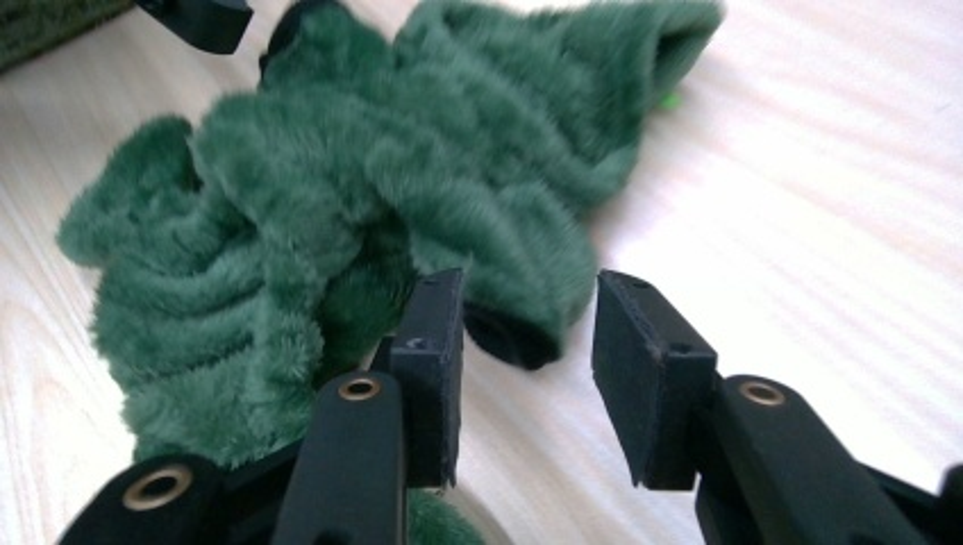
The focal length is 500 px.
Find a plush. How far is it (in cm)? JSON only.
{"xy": [416, 155], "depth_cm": 14.4}
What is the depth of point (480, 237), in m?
0.140
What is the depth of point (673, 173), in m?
0.193
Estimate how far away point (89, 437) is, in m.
0.171
